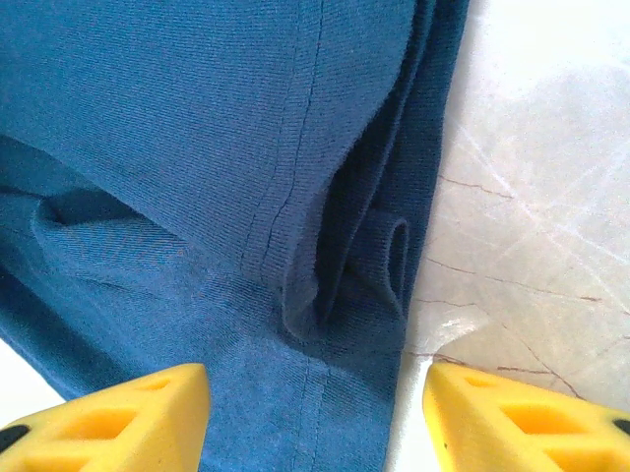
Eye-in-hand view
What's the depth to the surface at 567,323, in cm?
7.2 cm
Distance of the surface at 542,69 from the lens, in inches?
2.6 in
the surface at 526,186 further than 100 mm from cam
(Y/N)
N
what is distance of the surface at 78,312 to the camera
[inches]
6.6 in
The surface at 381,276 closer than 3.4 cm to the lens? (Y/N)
N
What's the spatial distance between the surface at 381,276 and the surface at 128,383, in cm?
5.7 cm
